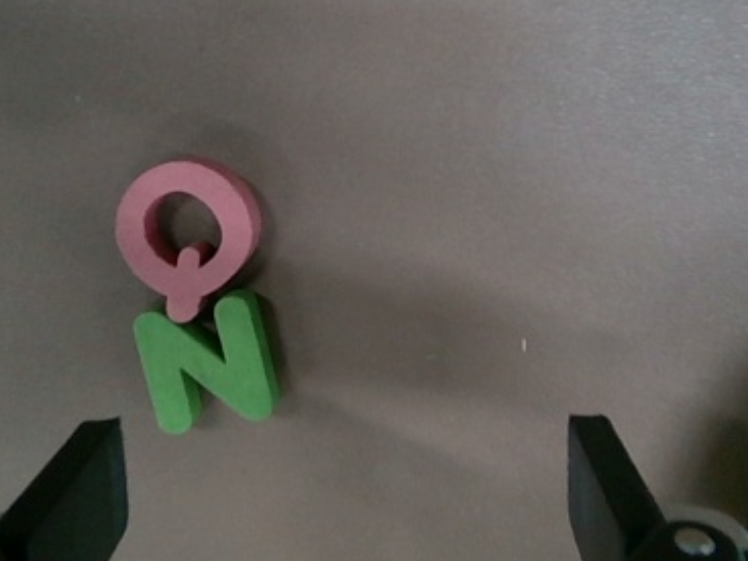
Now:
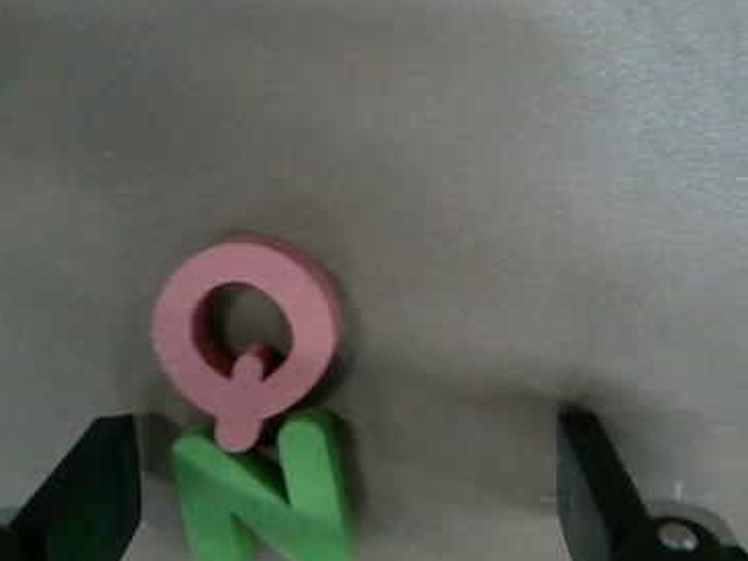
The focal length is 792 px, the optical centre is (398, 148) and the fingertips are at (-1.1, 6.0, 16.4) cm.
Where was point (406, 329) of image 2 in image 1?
[312, 228]
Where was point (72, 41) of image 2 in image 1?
[45, 12]
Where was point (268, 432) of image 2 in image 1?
[207, 306]
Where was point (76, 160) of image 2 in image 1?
[52, 104]
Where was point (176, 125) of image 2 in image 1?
[128, 74]
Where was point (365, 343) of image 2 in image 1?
[282, 241]
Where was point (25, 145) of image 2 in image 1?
[13, 94]
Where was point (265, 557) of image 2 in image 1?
[208, 402]
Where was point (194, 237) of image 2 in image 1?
[145, 159]
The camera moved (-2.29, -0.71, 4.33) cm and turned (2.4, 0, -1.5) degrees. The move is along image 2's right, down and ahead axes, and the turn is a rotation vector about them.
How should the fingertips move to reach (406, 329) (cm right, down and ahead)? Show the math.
In image 1: (312, 228)
Lens distortion: small
With the camera's turn undone = (312, 228) rotated by (-2.4, 0, 1.5) degrees = (309, 259)
Disparity in x = 309 - 406 = -97 px
Pixels from centre = 309 - 398 = -89 px
Depth = (focal length * move right - pixels from centre * move ahead) / disparity = (792 * (-2.29) - (-89) * 4.33) / (-97) = (-1813.68 - (-385.37)) / (-97) = -1428.31 / (-97) = 14.7 cm
Right of the camera = (x - centre x) * depth / focal length = (406 - 398) * 14.7 / 792 = 0.1 cm
Down from the camera = (y - centre y) * depth / focal length = (329 - 148) * 14.7 / 792 = 3.4 cm
Offset = (right, down, depth) - fingertips = (0.1, 3.4, 14.7) - (-1.1, 6.0, 16.4) = (1.2, -2.6, -1.7) cm
Between the fingers? no
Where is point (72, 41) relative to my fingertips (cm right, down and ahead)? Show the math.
In image 1: (45, 12)
Lens distortion: small
With the camera's turn undone = (45, 12) rotated by (-2.4, 0, 1.5) degrees = (51, 37)
Disparity in x = 51 - 72 = -21 px
Pixels from centre = 51 - 398 = -347 px
Depth = (focal length * move right - pixels from centre * move ahead) / disparity = (792 * (-2.29) - (-347) * 4.33) / (-21) = (-1813.68 - (-1502.51)) / (-21) = -311.17 / (-21) = 14.8 cm
Right of the camera = (x - centre x) * depth / focal length = (72 - 398) * 14.8 / 792 = -6.1 cm
Down from the camera = (y - centre y) * depth / focal length = (41 - 148) * 14.8 / 792 = -2.0 cm
Offset = (right, down, depth) - fingertips = (-6.1, -2.0, 14.8) - (-1.1, 6.0, 16.4) = (-5.0, -8.0, -1.6) cm
Between the fingers? no
